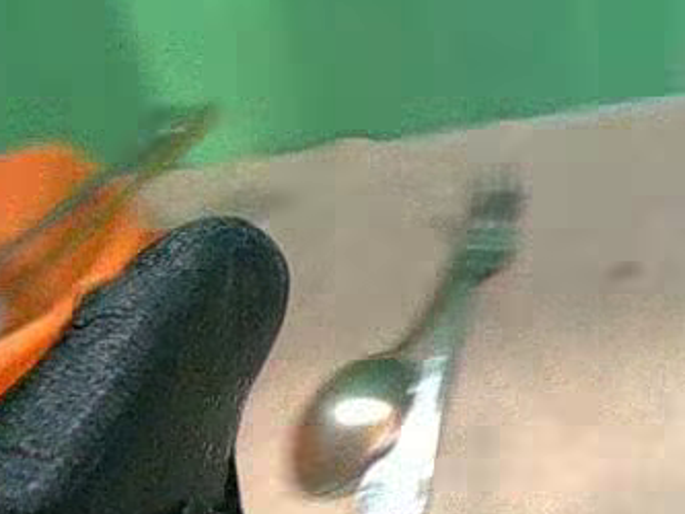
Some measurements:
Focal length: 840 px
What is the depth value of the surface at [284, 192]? 0.47 m
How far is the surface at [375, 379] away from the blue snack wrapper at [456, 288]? I can't spot any blue snack wrapper.
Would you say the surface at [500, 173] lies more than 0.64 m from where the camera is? No
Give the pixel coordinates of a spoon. [348, 426]
